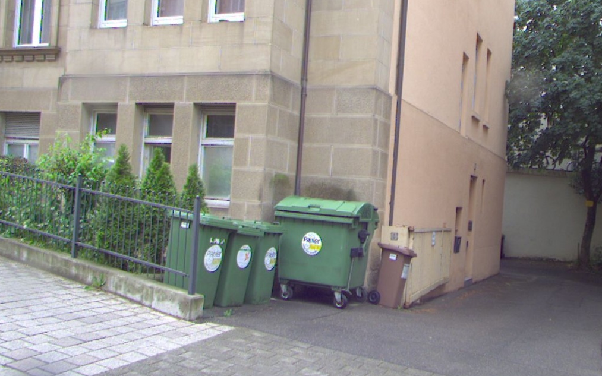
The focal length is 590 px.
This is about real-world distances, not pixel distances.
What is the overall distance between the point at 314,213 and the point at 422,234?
264cm

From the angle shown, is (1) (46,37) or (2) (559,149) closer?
(1) (46,37)

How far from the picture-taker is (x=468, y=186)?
572 inches

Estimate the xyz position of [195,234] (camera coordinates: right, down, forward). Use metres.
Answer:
(-1.07, 0.47, 6.31)

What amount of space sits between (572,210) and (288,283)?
68.0 feet

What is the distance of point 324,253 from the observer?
8075 millimetres

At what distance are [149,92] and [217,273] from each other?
386 centimetres

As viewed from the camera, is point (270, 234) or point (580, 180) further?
point (580, 180)

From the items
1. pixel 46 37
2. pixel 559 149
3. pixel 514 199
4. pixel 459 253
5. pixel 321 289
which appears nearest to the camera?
pixel 321 289

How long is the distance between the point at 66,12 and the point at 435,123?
7456 millimetres

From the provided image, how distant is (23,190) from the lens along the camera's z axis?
867 cm

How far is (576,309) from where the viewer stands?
12159 millimetres

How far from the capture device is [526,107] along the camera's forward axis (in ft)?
59.6

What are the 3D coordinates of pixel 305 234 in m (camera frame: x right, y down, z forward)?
(0.07, 0.63, 8.22)

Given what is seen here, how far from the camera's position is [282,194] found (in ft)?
29.8

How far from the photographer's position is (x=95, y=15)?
10.4 m

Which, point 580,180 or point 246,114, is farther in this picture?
point 580,180

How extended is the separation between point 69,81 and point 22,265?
354 cm

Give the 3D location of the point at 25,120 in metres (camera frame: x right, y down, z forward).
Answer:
(-5.40, -1.30, 12.57)

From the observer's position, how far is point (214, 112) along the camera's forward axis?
928 cm

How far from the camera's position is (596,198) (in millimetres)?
21160

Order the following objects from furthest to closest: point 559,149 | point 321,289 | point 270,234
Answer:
point 559,149 → point 321,289 → point 270,234

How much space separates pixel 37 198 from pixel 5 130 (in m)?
4.90
